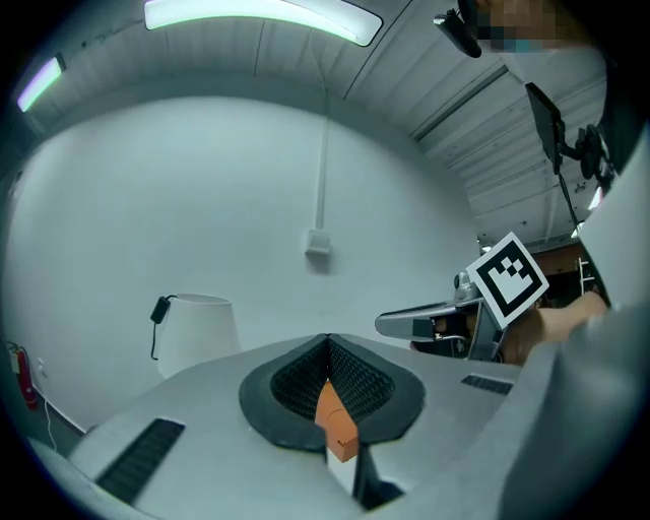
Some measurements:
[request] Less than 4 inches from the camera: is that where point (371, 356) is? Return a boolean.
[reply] true
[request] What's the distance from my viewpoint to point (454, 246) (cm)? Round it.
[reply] 103 centimeters
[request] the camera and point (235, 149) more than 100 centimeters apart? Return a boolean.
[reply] false
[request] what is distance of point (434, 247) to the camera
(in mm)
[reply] 901 millimeters
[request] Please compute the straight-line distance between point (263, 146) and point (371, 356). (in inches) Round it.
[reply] 32 inches
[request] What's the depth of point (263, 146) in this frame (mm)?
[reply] 570 millimeters
